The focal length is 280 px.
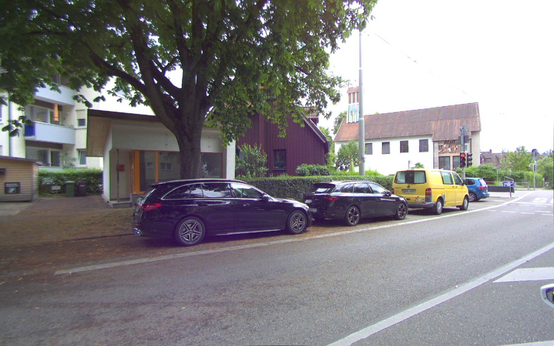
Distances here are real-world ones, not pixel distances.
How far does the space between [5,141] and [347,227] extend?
71.5ft

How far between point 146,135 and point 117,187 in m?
3.05

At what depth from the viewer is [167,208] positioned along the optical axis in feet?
19.7

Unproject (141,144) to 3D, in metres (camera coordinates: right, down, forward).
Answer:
(-6.34, -1.34, 13.11)

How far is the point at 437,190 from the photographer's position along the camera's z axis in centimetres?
1234

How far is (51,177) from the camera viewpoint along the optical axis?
17.2m

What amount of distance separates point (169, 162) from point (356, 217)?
1348cm

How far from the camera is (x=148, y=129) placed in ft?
43.6

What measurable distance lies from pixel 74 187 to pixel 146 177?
4693 mm

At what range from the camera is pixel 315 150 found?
19.1 m

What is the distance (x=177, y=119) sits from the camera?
9084 mm

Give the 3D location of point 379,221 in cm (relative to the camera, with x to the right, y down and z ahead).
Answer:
(346, 152, 976)

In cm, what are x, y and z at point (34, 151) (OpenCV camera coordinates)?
(-1817, -167, 2110)

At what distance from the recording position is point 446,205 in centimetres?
1510

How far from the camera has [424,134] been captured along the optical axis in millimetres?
51162

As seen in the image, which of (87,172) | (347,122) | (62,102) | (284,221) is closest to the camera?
(284,221)

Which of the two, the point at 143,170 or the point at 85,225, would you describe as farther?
the point at 143,170

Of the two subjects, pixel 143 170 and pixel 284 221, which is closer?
pixel 284 221

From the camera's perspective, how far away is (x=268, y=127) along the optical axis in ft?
64.6

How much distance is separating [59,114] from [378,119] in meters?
52.9

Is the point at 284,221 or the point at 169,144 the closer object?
the point at 284,221

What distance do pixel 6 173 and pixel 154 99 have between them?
1122cm

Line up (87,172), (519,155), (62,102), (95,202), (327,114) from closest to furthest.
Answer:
(327,114), (95,202), (87,172), (62,102), (519,155)
